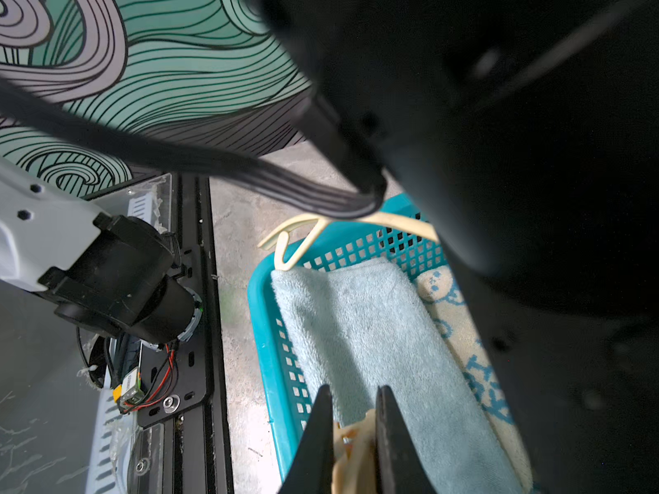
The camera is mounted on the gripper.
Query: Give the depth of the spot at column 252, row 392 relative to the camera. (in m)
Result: 0.299 m.
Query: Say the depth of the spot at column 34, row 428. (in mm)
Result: 317 mm.
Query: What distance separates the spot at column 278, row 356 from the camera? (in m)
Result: 0.202 m.
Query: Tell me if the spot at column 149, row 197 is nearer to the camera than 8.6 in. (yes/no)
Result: No.
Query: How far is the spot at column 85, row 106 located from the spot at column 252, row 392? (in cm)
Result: 45.8 cm.
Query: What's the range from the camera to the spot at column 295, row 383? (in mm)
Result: 201 mm.
